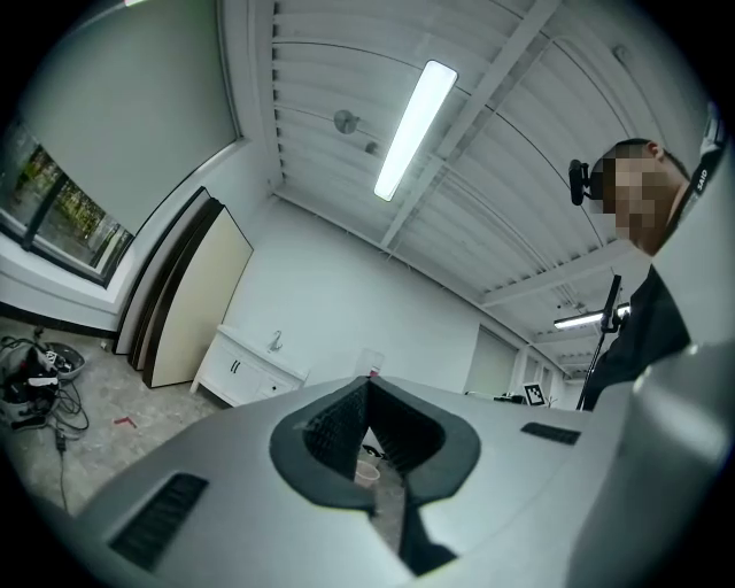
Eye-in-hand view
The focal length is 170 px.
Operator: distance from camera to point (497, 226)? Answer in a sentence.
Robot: From the lens, point (497, 226) is about 1.61 m away.
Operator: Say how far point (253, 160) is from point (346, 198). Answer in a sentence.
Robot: The estimated distance from point (346, 198) to point (253, 160) is 1.38 m.
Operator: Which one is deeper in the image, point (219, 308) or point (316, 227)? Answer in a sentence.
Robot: Out of point (316, 227) and point (219, 308), the one further from the camera is point (316, 227).
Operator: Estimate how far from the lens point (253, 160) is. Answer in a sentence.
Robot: Along the camera's viewing axis, point (253, 160) is 1.66 m out.
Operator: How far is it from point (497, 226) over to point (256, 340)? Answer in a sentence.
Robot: As the crow flies, point (497, 226) to point (256, 340) is 3.19 m.
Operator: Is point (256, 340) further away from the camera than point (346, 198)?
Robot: no
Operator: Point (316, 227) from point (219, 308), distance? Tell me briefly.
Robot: Straight-line distance, point (316, 227) to point (219, 308): 1.79 m.
